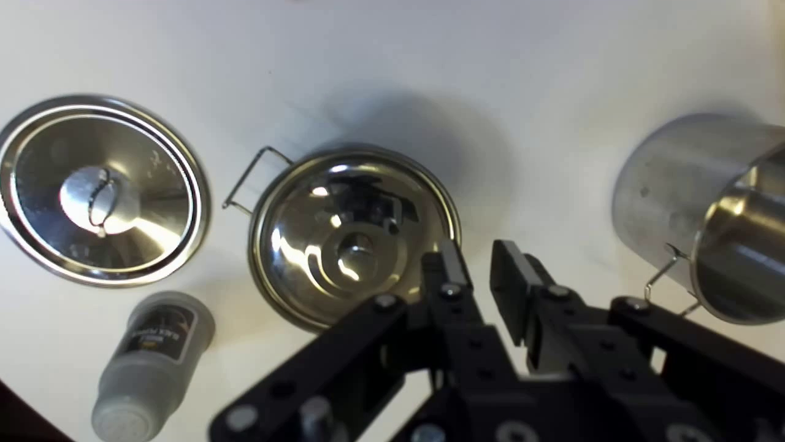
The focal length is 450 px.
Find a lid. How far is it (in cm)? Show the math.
Pixel: (105, 188)
Endpoints: (104, 97), (104, 285)
Size in pixels = 285 - 97 = 188 px
Real size ≈ 9.7 cm
Depth = focal length * real size / size in pixels = 450 * 9.7 / 188 = 23.2 cm
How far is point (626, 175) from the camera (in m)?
0.25
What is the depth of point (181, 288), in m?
0.25
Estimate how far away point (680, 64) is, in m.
0.23
